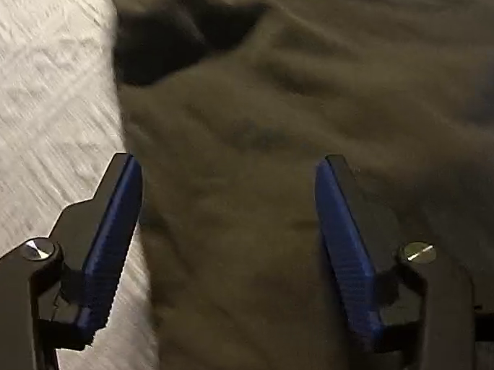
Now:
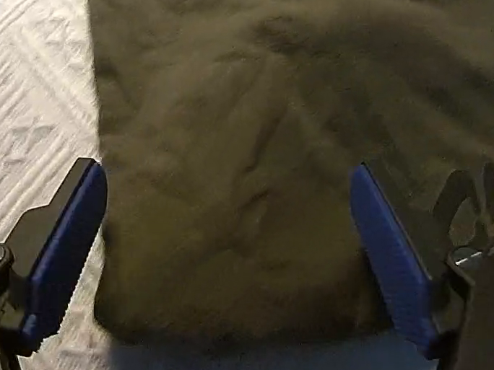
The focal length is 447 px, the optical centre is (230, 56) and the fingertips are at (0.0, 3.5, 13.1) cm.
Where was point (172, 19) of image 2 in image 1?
[228, 157]
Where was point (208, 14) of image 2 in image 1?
[270, 153]
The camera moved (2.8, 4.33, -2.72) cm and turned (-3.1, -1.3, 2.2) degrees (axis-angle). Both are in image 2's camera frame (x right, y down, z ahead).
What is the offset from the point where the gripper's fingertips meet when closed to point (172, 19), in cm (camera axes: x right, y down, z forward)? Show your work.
Same point in image 1: (228, 157)
Lens distortion: small
Without the rotation = (228, 157) rotated by (3.1, 1.3, -2.2) degrees = (241, 132)
Disparity in y = 132 - 19 = 113 px
Pixels from centre = 132 - 56 = 76 px
Depth = (focal length · move down - pixels from centre · move ahead) / disparity = (447 · 4.33 - 76 · (-2.72)) / 113 = (1935.51 - (-206.72)) / 113 = 2142.23 / 113 = 19.0 cm
Right of the camera = (x - centre x) · depth / focal length = (172 - 230) · 19.0 / 447 = -2.5 cm
Down from the camera = (y - centre y) · depth / focal length = (19 - 56) · 19.0 / 447 = -1.6 cm
From the fingertips = (right, down, depth) - fingertips = (-2.5, -1.6, 19.0) - (0.0, 3.5, 13.1) = (-2.5, -5.1, 5.9) cm
Would the fingertips close on that exact spot? no
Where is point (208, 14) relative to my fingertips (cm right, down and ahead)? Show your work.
Same point in image 1: (270, 153)
Lens distortion: small
Without the rotation = (270, 153) rotated by (3.1, 1.3, -2.2) degrees = (283, 126)
Disparity in y = 126 - 14 = 112 px
Pixels from centre = 126 - 56 = 70 px
Depth = (focal length · move down - pixels from centre · move ahead) / disparity = (447 · 4.33 - 70 · (-2.72)) / 112 = (1935.51 - (-190.4)) / 112 = 2125.91 / 112 = 19.0 cm
Right of the camera = (x - centre x) · depth / focal length = (208 - 230) · 19.0 / 447 = -0.9 cm
Down from the camera = (y - centre y) · depth / focal length = (14 - 56) · 19.0 / 447 = -1.8 cm
From the fingertips = (right, down, depth) - fingertips = (-0.9, -1.8, 19.0) - (0.0, 3.5, 13.1) = (-0.9, -5.3, 5.9) cm
Would the fingertips close on that exact spot? no
